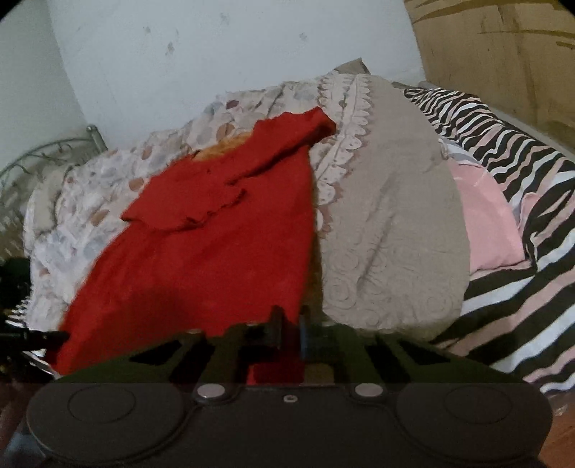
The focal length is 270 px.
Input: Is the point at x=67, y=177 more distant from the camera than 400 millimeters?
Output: yes
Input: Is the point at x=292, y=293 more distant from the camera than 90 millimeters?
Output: yes
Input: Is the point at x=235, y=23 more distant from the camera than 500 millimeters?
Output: yes
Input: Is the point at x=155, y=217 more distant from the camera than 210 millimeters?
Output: yes
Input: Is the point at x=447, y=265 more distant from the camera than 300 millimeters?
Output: no
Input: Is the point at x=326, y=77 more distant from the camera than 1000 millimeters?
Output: no
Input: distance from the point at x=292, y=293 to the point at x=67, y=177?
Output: approximately 1320 millimeters
